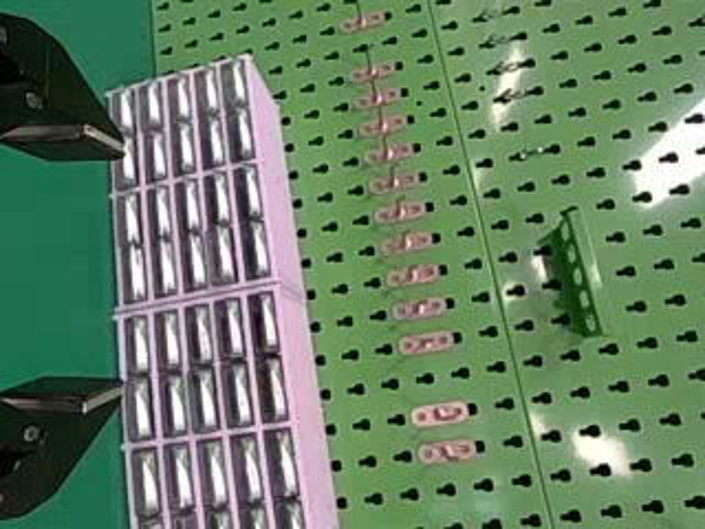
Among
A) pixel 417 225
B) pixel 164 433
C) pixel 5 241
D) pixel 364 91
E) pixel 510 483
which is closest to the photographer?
pixel 5 241

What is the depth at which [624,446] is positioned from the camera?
0.630 metres

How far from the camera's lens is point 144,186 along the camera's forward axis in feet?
2.076

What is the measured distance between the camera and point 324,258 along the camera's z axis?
29.07 inches

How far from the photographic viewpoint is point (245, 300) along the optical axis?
57.5cm

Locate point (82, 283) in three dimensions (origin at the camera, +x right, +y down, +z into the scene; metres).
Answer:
(-0.322, 0.022, 0.548)

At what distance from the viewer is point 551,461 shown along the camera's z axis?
0.637 metres

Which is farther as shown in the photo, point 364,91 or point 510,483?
point 364,91

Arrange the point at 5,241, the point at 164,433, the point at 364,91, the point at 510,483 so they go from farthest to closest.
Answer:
the point at 364,91
the point at 510,483
the point at 164,433
the point at 5,241

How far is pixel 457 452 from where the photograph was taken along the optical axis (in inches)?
25.74

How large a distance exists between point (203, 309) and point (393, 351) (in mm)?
278

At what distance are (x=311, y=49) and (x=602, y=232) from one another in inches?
21.66

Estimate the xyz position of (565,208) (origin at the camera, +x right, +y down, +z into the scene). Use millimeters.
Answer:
(307, -82, 705)

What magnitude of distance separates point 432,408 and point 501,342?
133mm

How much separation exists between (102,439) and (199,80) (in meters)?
0.483

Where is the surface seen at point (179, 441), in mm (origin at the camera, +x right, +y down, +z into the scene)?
(-206, 211, 551)

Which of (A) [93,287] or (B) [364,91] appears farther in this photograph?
(B) [364,91]

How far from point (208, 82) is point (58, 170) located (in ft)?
0.757

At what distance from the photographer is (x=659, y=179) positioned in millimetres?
695

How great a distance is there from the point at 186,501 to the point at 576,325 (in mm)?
547

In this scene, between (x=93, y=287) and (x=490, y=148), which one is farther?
(x=490, y=148)

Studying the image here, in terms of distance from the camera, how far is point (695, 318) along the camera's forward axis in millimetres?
651

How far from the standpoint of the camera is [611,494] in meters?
0.620
